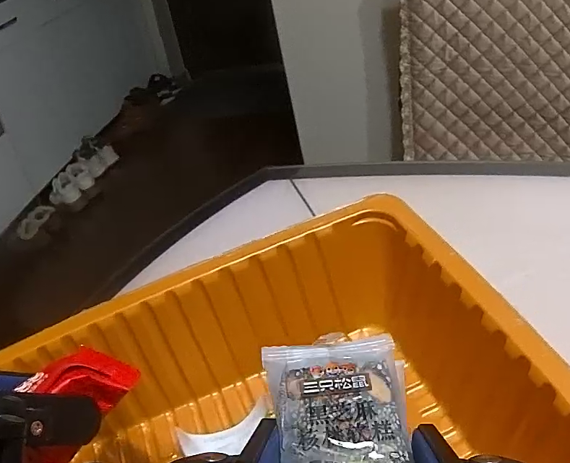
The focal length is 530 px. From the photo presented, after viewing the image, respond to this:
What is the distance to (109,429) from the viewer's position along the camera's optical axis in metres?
0.28

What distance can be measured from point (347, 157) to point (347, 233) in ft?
3.79

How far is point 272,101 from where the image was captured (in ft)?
8.30

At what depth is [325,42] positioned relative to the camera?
123.3 cm

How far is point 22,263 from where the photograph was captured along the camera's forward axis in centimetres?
191.3

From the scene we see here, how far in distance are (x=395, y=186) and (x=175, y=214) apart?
5.108ft

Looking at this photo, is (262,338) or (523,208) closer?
(262,338)

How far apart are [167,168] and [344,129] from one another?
107.7 cm

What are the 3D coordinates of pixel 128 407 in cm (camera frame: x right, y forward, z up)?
(-8.8, 27.6, -9.3)

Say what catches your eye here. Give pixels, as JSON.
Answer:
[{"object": "clear packet", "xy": [342, 456]}]

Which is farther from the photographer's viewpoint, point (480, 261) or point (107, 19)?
point (107, 19)

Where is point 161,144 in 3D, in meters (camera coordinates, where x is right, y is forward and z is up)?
(-0.571, 2.434, 0.406)

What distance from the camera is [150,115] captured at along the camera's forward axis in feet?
8.79

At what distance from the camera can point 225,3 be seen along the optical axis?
108.62 inches

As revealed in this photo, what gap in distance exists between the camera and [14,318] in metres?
1.66

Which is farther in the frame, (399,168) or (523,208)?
(399,168)

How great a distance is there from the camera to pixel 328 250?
280mm

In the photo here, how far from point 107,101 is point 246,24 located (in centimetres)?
84.7
